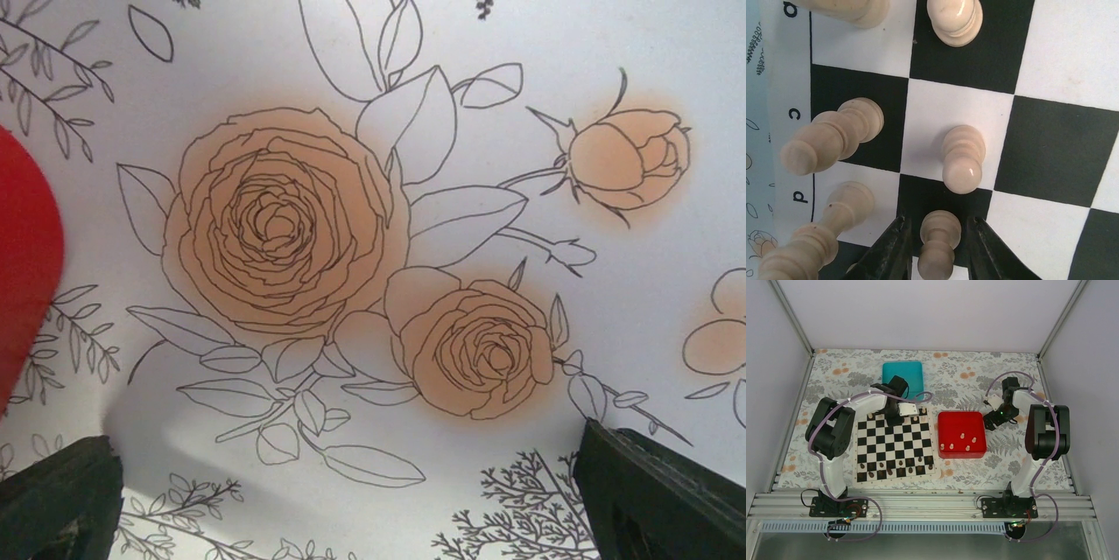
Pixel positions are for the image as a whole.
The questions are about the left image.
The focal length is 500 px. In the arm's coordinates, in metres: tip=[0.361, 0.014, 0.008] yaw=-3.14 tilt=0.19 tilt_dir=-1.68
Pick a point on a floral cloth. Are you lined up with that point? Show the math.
Floral cloth: pixel (348, 467)
Where the gripper would land: (359, 457)
Gap right in the image: about -0.002 m
Gap up in the image: about -0.002 m
Image right, in the arm's axes = (cos(yaw), sin(yaw)) = (cos(-3.14), sin(-3.14)) = (-1.000, -0.002)
Image up, in the arm's axes = (-sin(yaw), cos(yaw)) = (0.002, -1.000)
Move = gap right * image right + gap up * image up = -0.002 * (-1.000, -0.002) + (-0.002) * (0.002, -1.000) = (0.002, 0.002) m
Goal = tip + move = (0.361, 0.014) + (0.002, 0.002) = (0.363, 0.016) m
Distance to move = sqrt(0.002^2 + 0.002^2) = 0.003 m
Lined up (within 0.02 m)? 0.003 < 0.02, so yes
